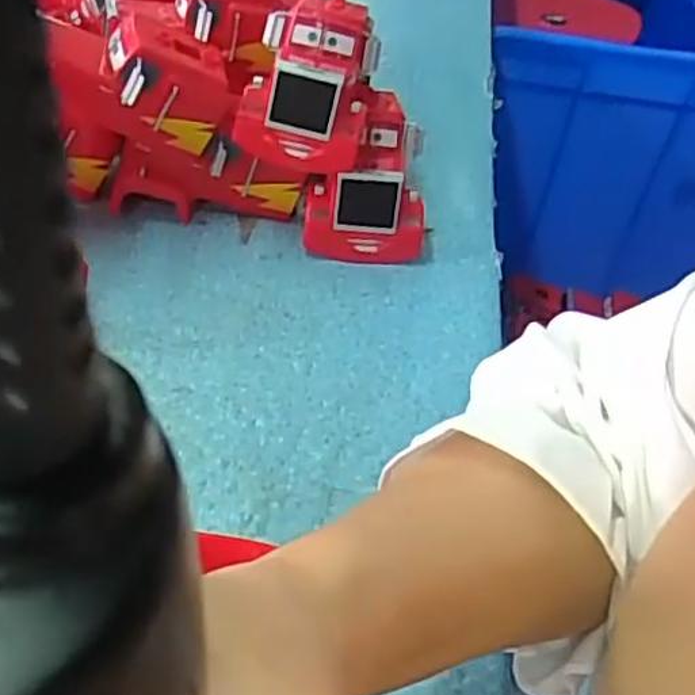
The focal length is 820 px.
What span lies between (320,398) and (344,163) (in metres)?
0.142

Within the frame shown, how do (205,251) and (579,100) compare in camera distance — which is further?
(579,100)

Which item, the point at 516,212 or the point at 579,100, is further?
the point at 516,212

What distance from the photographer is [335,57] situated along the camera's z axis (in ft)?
1.594

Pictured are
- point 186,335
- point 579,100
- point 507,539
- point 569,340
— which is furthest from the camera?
point 579,100

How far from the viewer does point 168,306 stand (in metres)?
0.466

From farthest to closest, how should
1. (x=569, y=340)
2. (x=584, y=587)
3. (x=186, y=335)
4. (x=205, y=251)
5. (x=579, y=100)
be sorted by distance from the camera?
(x=579, y=100) → (x=205, y=251) → (x=186, y=335) → (x=569, y=340) → (x=584, y=587)

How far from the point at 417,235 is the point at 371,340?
0.082m

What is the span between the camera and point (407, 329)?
47.3 centimetres

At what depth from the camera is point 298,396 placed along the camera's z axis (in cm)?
43.2

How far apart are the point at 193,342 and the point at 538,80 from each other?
1.808ft

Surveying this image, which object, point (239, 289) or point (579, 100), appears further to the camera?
point (579, 100)

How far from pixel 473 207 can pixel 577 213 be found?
0.424 meters

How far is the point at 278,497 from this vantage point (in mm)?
388

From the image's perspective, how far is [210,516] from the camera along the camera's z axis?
1.236ft

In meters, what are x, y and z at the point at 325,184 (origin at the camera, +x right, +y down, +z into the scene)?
(-0.015, -0.100, 0.496)

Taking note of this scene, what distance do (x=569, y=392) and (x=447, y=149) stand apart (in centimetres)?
36.0

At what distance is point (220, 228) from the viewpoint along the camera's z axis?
0.516 meters

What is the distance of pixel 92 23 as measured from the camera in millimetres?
560

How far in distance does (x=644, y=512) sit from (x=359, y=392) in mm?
201

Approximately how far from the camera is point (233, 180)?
50.2 centimetres

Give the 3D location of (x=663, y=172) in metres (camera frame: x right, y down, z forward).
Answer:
(0.337, -0.191, 0.909)

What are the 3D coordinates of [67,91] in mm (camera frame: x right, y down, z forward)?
(-151, -138, 425)
